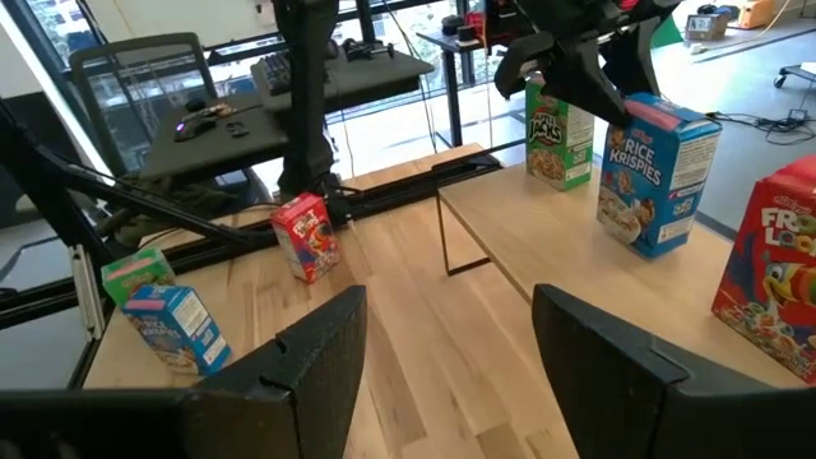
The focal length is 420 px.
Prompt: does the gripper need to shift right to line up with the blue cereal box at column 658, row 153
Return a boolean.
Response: True

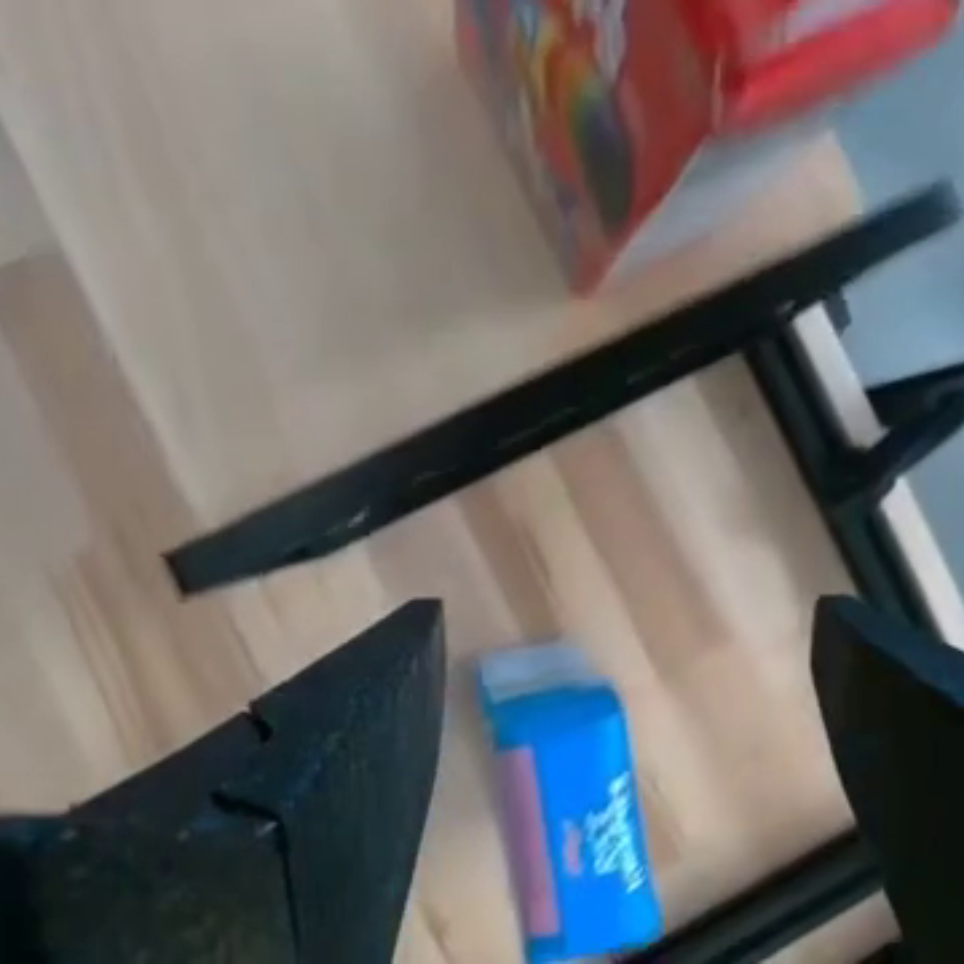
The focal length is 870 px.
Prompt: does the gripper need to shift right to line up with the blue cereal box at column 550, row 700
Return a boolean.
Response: False

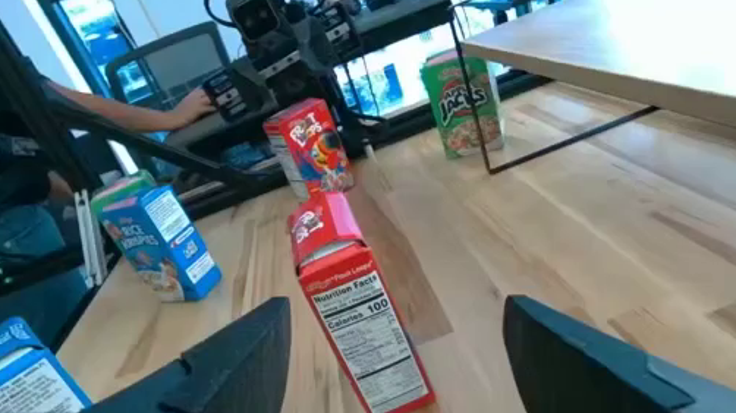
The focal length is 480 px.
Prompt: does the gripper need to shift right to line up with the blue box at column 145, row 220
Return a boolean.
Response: False

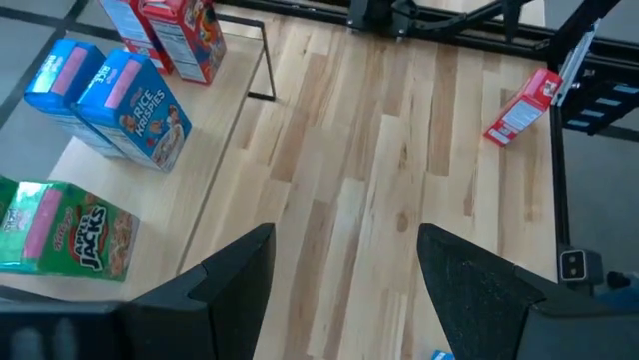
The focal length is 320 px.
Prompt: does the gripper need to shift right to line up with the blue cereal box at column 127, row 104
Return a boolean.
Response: False

